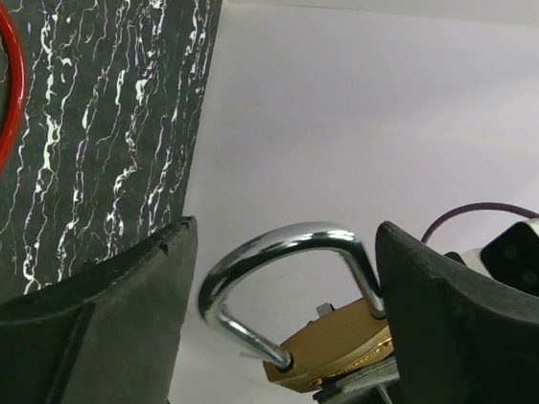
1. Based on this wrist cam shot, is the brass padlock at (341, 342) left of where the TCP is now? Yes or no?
No.
